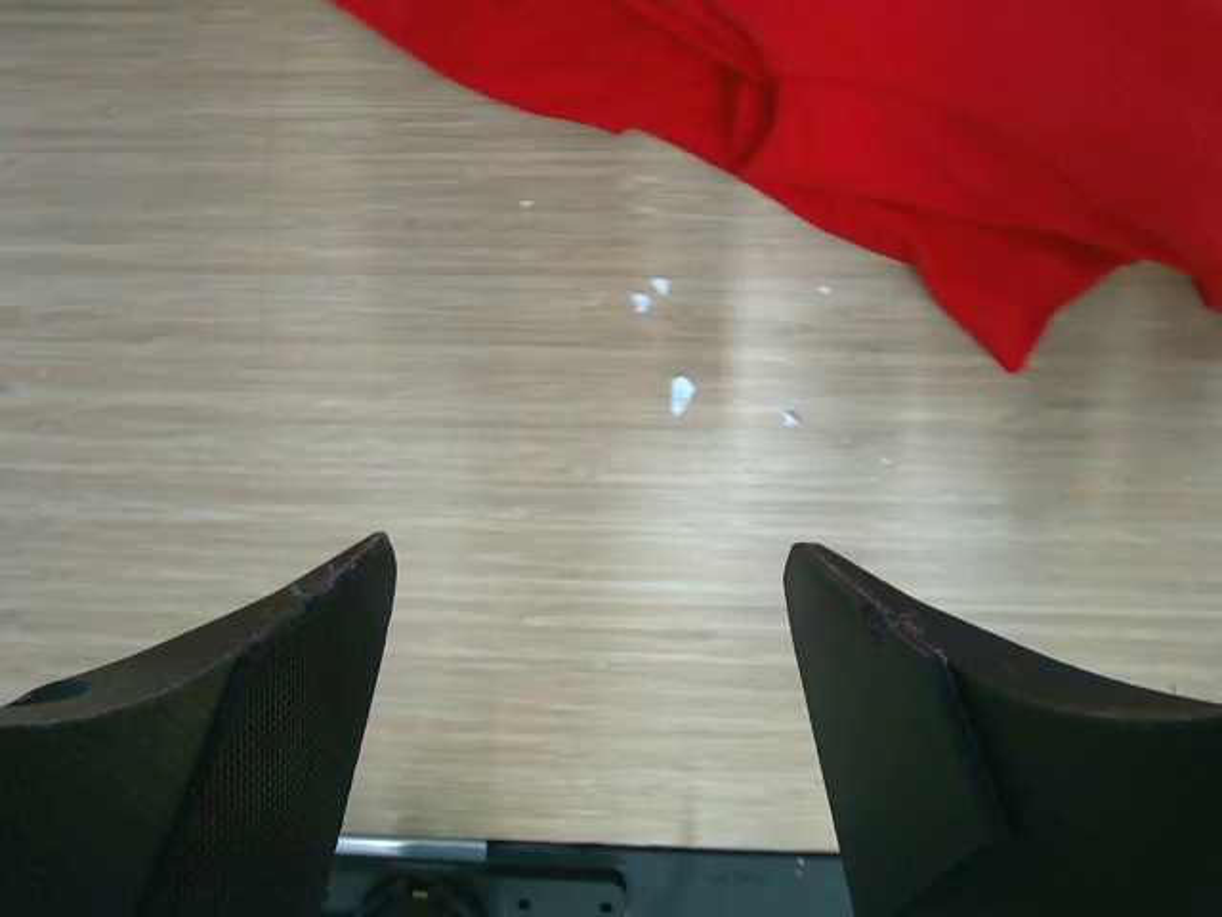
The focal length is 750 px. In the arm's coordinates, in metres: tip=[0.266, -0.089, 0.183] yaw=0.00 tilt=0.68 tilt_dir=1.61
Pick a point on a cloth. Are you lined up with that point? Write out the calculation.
Cloth: pixel (1016, 148)
Going straight down, the gripper lands at: (614, 427)
Error right in the picture ~ 0.144 m
Error up in the picture ~ 0.106 m
Picture right, in the arm's axes = (cos(yaw), sin(yaw)) = (cos(0.00), sin(0.00)) = (1.000, 0.000)
Picture up, in the arm's axes = (-sin(yaw), cos(yaw)) = (0.000, 1.000)
Move = error right * picture right + error up * picture up = 0.144 * (1.000, 0.000) + 0.106 * (0.000, 1.000) = (0.144, 0.106) m
New position = tip + move = (0.266, -0.089) + (0.144, 0.106) = (0.410, 0.017) m
Length of the move = sqrt(0.144**2 + 0.106**2) = 0.179 m
Lined up (within 0.02 m)? 0.179 >= 0.02, so no
